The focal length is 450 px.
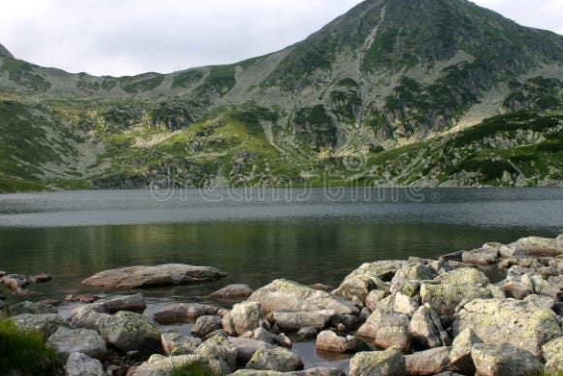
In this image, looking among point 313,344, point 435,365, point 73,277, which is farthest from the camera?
point 73,277

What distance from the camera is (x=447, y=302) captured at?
23625mm

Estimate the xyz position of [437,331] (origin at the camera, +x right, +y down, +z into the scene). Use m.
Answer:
(7.02, 6.43, 20.17)

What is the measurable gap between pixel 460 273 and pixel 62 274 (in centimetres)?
3374

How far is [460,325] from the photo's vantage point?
2032 cm

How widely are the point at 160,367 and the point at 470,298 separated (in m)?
16.9

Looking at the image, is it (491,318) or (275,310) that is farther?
(275,310)

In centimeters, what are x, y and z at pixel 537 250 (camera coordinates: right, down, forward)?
(2729, 668, 4729)

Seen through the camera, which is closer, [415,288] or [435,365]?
[435,365]

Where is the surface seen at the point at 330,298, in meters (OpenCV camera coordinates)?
(2.88, 6.40, 26.12)

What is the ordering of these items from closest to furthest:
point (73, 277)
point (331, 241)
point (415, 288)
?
point (415, 288) < point (73, 277) < point (331, 241)

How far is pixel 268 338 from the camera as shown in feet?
66.6

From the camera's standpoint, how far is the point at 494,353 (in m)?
15.4

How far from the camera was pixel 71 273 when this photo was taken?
4186 cm

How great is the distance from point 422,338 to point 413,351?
70 centimetres

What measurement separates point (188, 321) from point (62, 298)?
11473 mm

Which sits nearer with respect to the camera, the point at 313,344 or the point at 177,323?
the point at 313,344

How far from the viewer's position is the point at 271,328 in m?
22.8

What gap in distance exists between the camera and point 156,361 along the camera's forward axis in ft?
49.2

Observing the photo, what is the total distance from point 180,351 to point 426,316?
432 inches

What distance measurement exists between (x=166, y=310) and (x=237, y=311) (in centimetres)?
632

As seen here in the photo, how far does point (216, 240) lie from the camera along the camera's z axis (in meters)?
63.4

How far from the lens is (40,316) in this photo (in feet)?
64.1
